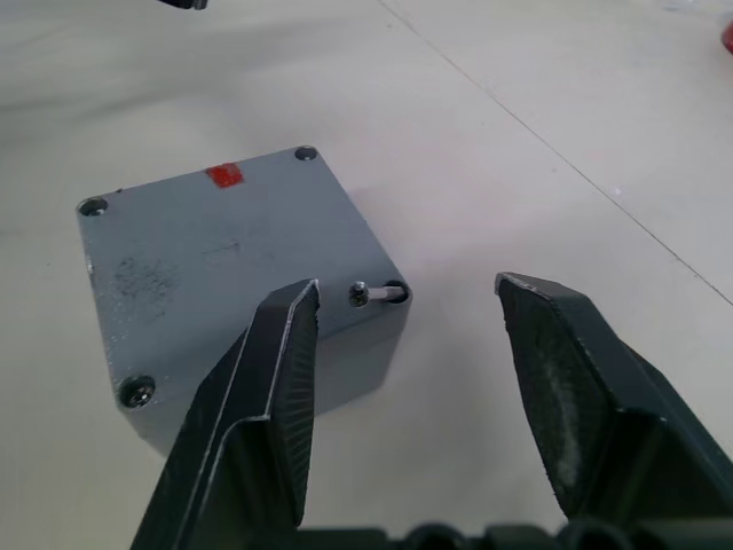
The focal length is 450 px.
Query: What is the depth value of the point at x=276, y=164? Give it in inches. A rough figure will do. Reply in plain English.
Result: Seen from the camera, the point at x=276, y=164 lies at a depth of 6 inches.
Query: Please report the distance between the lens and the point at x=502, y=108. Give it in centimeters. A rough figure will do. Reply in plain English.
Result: Relative to the camera, the point at x=502, y=108 sits at a depth of 28 centimeters.
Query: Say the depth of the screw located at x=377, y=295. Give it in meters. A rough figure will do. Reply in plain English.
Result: The camera sees the screw located at x=377, y=295 at a depth of 0.12 meters.
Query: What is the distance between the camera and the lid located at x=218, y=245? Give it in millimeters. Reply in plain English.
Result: The camera is separated from the lid located at x=218, y=245 by 125 millimeters.
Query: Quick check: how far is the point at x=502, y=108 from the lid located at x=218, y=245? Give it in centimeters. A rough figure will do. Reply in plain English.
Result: The vector from the point at x=502, y=108 to the lid located at x=218, y=245 has a length of 22 centimeters.
